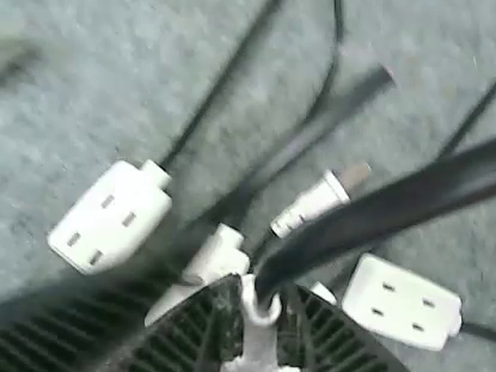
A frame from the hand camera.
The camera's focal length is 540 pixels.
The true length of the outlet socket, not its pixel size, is 5.6 centimeters.
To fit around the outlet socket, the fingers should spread 3.3 centimeters.
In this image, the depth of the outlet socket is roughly 23.2 centimeters.
